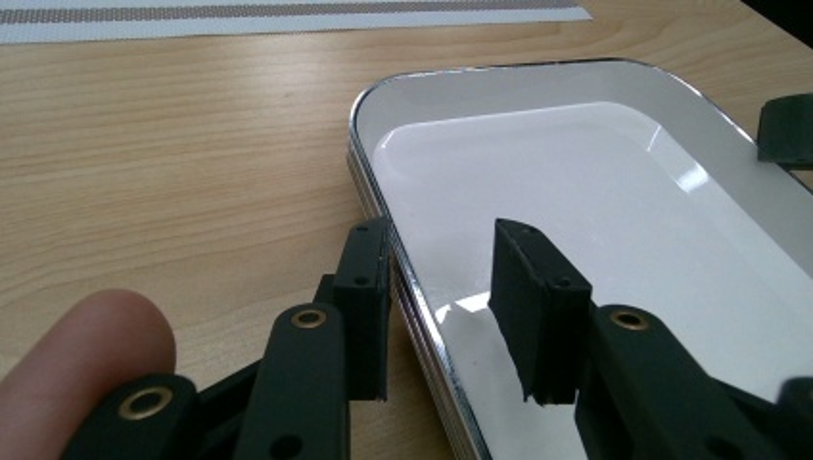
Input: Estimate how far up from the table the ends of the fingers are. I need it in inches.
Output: 1.0 inches
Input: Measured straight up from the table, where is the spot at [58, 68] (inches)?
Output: 0.0 inches
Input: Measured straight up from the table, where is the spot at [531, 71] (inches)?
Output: 1.2 inches
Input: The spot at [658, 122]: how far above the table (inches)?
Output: 0.7 inches
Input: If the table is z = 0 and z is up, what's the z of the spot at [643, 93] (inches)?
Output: 1.0 inches
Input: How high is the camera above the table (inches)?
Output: 4.6 inches
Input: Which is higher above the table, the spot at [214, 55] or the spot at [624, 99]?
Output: the spot at [624, 99]
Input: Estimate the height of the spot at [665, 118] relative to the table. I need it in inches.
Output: 0.8 inches
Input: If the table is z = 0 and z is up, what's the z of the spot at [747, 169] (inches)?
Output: 1.0 inches
